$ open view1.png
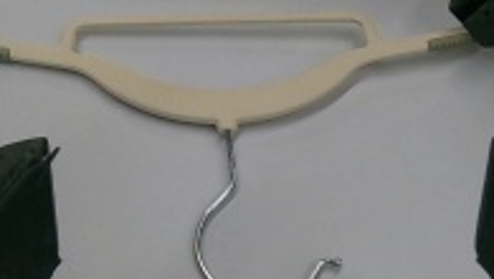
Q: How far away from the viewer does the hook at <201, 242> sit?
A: 8.0 inches.
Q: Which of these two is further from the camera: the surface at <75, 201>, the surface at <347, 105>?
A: The surface at <347, 105>.
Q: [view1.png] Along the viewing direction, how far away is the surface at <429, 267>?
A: 8.1 inches.
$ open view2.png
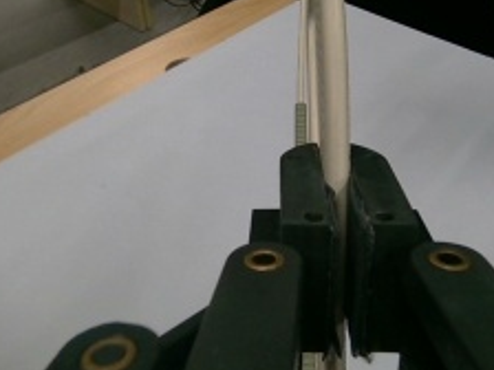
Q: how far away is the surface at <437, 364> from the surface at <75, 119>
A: 20.1 inches.
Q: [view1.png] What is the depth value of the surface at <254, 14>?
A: 11.6 inches.
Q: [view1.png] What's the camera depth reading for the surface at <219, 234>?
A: 8.1 inches.
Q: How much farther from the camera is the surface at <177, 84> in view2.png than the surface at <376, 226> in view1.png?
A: 12.5 inches.
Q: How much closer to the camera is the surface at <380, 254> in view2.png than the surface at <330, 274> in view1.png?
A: 4.8 inches.
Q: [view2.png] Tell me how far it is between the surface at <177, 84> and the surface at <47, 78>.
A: 48.2 inches.
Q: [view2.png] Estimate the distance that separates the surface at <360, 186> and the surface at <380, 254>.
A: 0.6 inches.
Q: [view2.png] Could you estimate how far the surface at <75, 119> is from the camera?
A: 20.7 inches.
